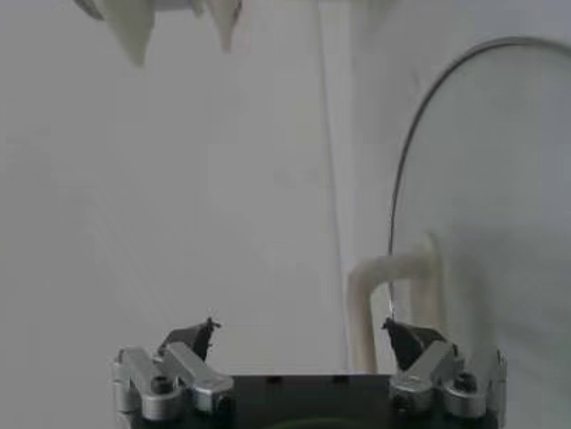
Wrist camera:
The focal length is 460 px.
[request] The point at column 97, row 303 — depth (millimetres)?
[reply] 559 mm
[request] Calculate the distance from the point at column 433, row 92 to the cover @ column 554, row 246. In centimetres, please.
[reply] 15.4 cm
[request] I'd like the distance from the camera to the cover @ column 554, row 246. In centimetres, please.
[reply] 19.2 cm
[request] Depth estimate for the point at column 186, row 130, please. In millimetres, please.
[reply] 605 mm
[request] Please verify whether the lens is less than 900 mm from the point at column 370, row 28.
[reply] yes
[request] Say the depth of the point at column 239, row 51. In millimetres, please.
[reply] 635 mm
